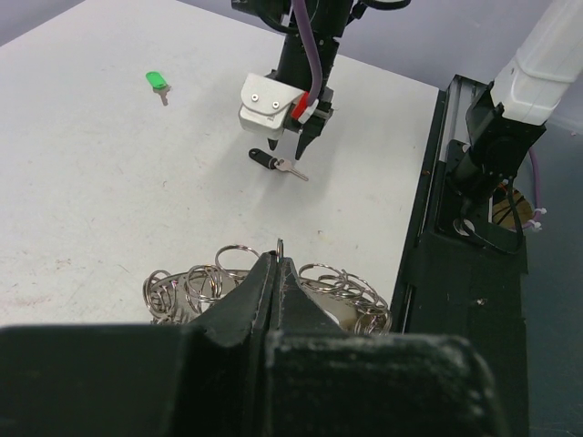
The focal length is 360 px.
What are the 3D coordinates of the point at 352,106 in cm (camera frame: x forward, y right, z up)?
(60.9, 10.6, 19.7)

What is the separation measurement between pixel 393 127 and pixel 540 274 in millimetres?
302

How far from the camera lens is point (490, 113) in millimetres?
411

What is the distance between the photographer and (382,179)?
0.519 meters

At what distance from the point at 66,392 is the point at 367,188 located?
49.5 cm

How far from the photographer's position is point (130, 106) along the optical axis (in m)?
0.537

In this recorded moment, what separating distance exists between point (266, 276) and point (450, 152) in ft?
1.748

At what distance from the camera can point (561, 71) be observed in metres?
0.353

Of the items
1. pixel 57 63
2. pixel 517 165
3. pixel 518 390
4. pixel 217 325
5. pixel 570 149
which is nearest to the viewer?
pixel 217 325

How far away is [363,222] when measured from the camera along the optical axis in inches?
18.48

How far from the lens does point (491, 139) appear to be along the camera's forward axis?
0.420 m

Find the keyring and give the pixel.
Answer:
(196,285)

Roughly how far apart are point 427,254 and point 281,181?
21.3 centimetres

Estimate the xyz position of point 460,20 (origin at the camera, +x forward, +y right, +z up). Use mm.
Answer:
(631, 305, 361)

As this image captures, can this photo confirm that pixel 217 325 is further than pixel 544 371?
No

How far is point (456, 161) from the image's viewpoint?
550mm

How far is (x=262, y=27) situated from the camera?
0.760 meters

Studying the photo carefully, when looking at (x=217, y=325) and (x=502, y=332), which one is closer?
(x=217, y=325)
